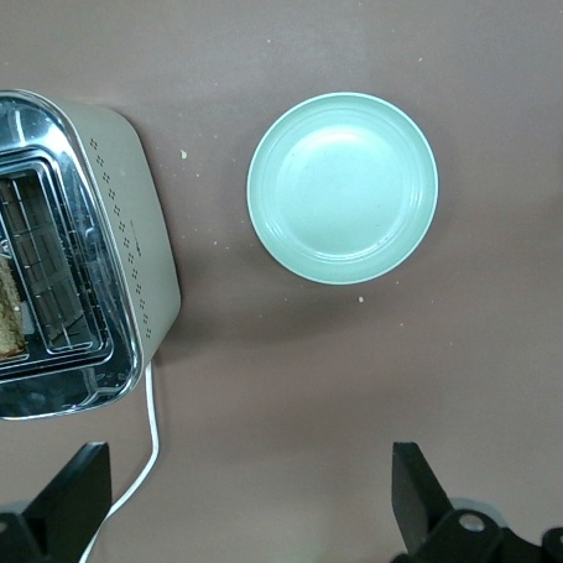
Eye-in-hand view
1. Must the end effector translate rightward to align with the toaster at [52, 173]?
No
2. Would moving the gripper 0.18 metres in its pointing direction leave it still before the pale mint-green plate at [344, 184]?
Yes
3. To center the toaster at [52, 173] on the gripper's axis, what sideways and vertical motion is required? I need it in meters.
0.153 metres left, then 0.116 metres up
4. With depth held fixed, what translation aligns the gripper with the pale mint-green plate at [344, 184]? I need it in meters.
0.075 metres right, then 0.124 metres up
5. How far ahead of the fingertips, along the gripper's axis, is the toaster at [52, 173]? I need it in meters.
Approx. 0.183 metres
